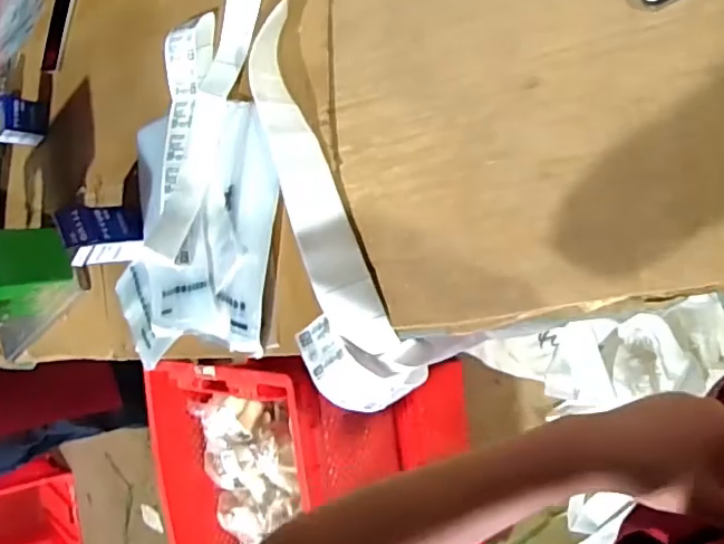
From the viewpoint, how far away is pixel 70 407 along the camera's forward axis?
5.525ft

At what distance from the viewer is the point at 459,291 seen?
0.67m

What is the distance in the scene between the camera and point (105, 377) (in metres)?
1.64

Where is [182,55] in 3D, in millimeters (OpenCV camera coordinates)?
(-256, -266, 860)

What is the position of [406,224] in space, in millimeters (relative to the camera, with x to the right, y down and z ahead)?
(45, -48, 700)

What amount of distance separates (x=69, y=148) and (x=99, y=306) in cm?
26.4

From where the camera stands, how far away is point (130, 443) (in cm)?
253.3

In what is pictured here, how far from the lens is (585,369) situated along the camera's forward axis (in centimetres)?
116.8

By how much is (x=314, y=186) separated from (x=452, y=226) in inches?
6.02

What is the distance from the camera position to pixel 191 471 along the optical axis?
4.486 ft

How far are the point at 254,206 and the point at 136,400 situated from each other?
3.437ft

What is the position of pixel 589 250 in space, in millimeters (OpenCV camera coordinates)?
(202, -19, 584)

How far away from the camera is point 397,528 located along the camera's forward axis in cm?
33.3

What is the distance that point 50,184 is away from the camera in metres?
1.13

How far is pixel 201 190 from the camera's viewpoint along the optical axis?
857 mm
